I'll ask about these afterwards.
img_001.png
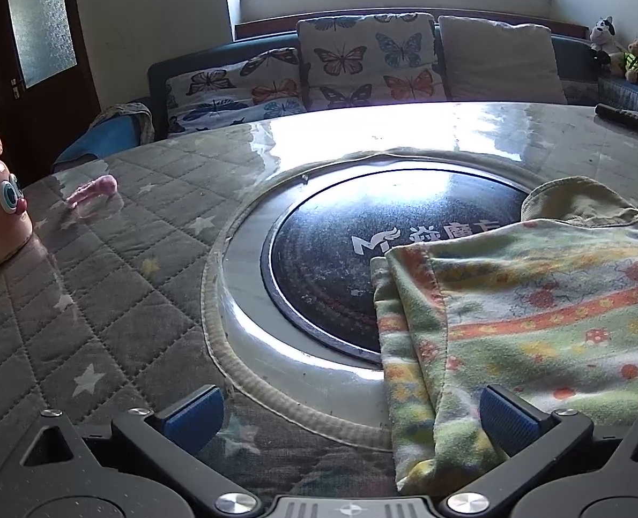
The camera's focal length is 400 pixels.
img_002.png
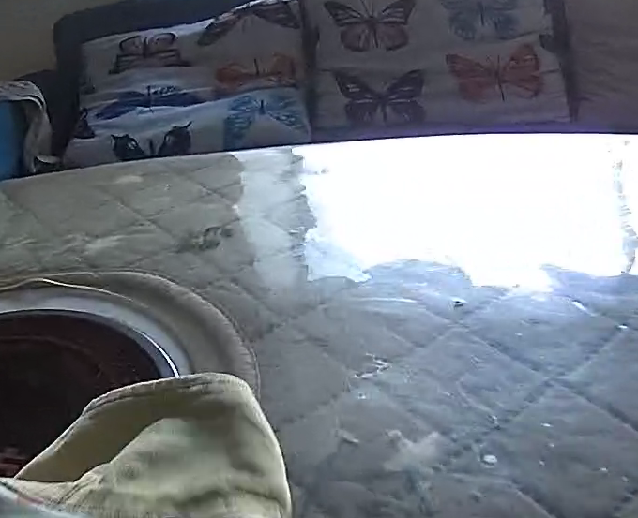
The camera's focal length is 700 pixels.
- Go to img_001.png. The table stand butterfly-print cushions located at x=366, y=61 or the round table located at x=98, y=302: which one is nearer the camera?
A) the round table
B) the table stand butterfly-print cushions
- A) the round table
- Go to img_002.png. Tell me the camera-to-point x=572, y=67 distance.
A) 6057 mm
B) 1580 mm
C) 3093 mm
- B) 1580 mm
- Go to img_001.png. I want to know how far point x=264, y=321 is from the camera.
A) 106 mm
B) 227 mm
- B) 227 mm
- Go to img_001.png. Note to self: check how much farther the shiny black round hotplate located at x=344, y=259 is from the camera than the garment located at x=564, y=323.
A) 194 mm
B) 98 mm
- B) 98 mm
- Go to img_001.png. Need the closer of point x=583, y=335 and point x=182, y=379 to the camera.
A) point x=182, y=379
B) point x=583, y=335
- B) point x=583, y=335
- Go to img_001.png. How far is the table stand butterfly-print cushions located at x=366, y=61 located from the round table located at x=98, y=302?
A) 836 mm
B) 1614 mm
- B) 1614 mm
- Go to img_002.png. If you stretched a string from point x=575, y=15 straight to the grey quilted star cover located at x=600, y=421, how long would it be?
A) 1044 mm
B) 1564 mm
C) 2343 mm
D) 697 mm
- B) 1564 mm
